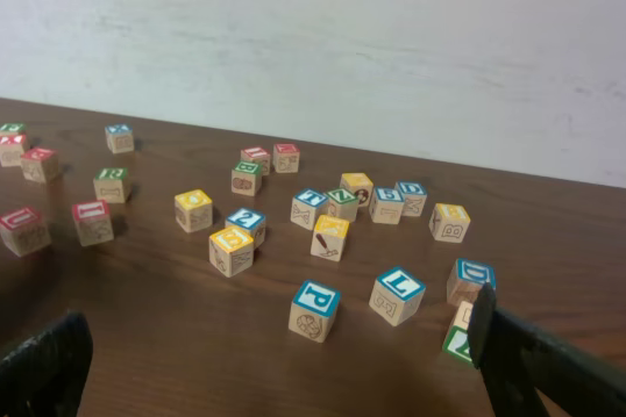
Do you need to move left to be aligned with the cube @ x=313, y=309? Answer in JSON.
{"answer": false}
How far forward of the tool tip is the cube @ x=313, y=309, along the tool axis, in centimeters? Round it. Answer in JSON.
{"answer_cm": 15}
